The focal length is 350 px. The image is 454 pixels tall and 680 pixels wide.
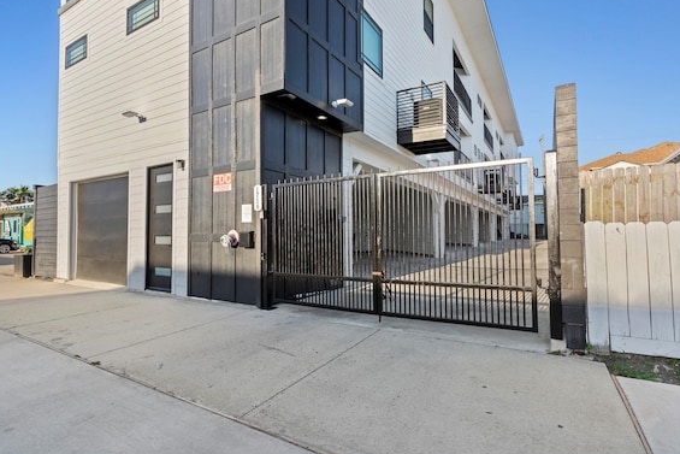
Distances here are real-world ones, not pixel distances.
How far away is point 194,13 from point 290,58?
2870 millimetres

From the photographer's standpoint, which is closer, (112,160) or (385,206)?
(385,206)

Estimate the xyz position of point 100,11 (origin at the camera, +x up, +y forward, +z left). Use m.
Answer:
(5.80, 9.38, 6.45)

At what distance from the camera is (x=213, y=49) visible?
6.83 metres

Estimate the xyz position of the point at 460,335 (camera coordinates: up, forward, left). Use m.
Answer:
(-1.34, 4.41, -1.49)

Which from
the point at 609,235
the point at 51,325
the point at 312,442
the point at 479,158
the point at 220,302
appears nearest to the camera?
the point at 312,442

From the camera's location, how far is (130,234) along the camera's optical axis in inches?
326

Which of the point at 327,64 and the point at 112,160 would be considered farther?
the point at 112,160

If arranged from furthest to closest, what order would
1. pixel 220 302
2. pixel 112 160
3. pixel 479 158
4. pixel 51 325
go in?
pixel 479 158 → pixel 112 160 → pixel 220 302 → pixel 51 325

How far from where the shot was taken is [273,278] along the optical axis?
240 inches

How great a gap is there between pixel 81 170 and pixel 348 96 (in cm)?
771

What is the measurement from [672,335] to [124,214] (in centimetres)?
1008

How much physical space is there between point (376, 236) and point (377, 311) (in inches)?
42.9

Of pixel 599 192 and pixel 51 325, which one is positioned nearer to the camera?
pixel 599 192

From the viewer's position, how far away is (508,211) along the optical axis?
4484 mm

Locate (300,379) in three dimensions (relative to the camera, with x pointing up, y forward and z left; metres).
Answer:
(-1.35, 3.15, 0.35)

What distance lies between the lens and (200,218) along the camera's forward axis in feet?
22.8

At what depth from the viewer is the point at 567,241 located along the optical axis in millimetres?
3736

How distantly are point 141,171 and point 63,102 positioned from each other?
16.3 feet

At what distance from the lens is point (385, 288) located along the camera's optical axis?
5.65 metres

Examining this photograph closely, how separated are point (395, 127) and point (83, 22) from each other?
9.35m

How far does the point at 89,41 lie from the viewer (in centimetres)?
964

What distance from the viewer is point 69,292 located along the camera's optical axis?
316 inches
